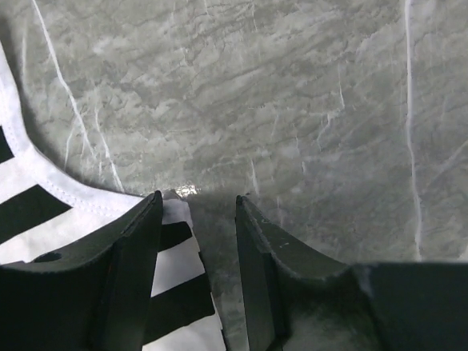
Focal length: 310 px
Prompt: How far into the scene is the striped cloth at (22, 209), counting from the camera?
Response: I'd say 16.3 centimeters.

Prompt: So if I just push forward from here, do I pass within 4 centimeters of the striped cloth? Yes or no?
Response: No

